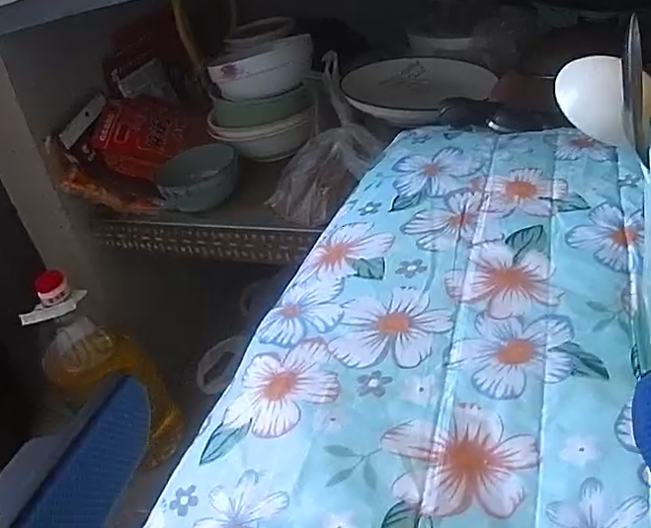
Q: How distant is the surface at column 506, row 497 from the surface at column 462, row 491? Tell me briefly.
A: Approximately 0.02 m.
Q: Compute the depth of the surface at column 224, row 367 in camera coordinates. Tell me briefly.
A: 1.05 m from the camera.
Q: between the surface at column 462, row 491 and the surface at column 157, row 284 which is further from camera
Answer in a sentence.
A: The surface at column 157, row 284 is the farther one.
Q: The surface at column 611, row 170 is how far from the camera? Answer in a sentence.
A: It's about 0.42 m away.
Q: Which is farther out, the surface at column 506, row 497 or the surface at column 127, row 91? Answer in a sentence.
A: The more distant is the surface at column 127, row 91.
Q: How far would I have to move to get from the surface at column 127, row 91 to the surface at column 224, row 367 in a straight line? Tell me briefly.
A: Somewhere around 0.49 m.
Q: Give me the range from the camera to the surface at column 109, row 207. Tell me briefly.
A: Roughly 0.82 m.
